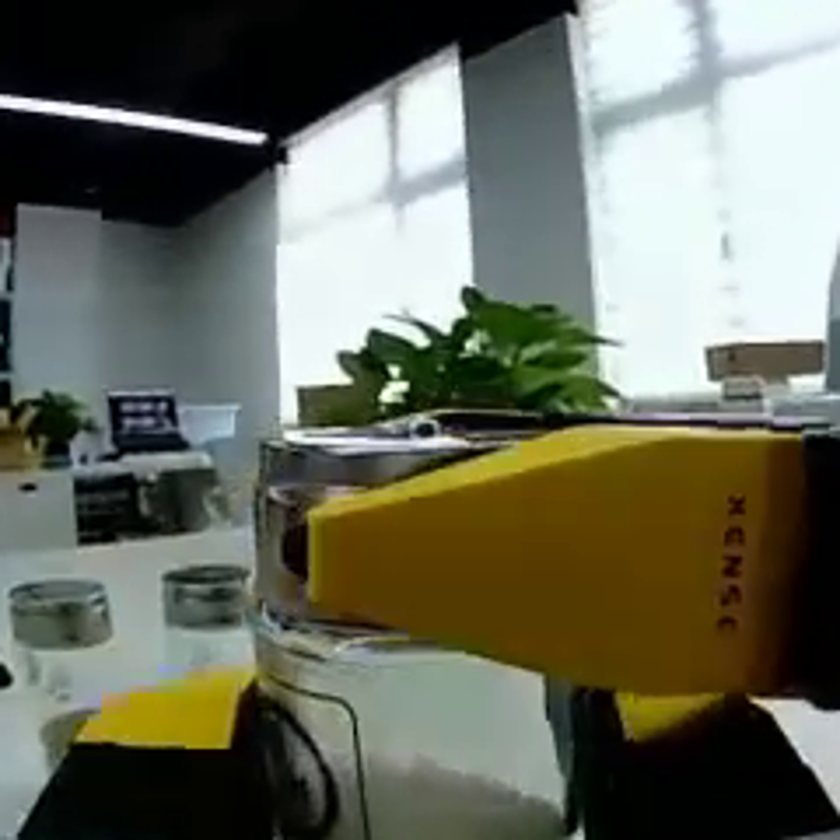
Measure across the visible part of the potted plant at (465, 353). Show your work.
Actual size ≈ 37.2 cm
Edges: (341, 361), (599, 346)
Size in the image = √((599 - 341)² + (361 - 346)²) = 258 px
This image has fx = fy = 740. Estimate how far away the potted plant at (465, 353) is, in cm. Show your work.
Distance = focal length × actual size / size in the image = 740 × 37.2 / 258 = 106.7 cm
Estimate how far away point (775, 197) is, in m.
2.27
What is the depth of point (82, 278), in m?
5.03
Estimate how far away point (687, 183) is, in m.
2.53
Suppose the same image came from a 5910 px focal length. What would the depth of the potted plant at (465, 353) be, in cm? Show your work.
Distance = focal length × actual size / size in the image = 5910 × 37.2 / 258 = 852.1 cm
